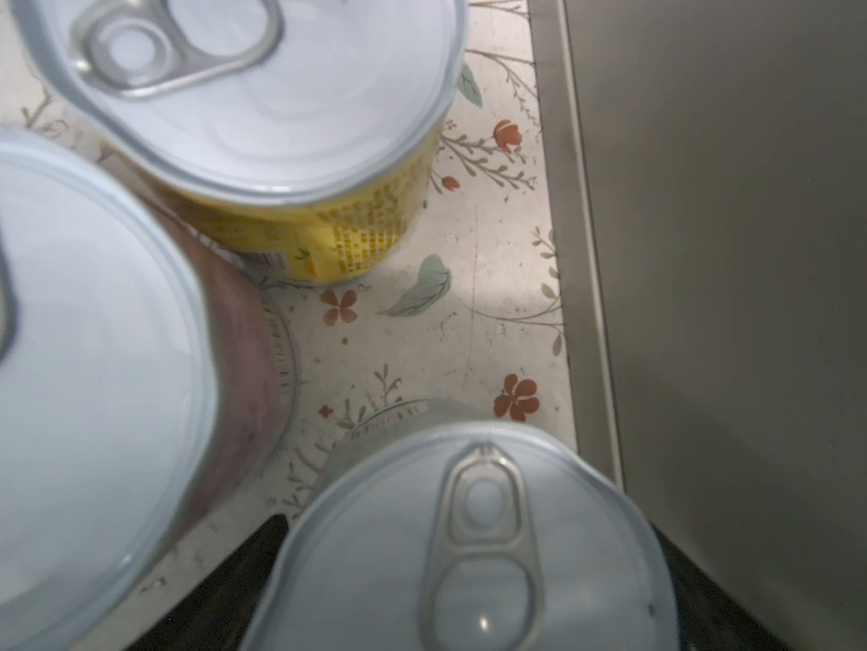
For this frame, decide whether the end effector is aligned with the yellow can near 271,113 to within 4 cm. Answer: no
How far forward along the approach axis does the yellow can near 271,113 sit relative to the gripper's fingertips (cm)? Answer: 1.2 cm
Which vertical adjustment, up or down in the camera picture, aims the jaws straight at the purplish can near 46,367? Answer: up
How far sideways must you move the gripper to be aligned with the silver-lidded can near 467,563 (cm)? Answer: right 0.3 cm
Operator check: the purplish can near 46,367 left or right of TCP? Answer: left
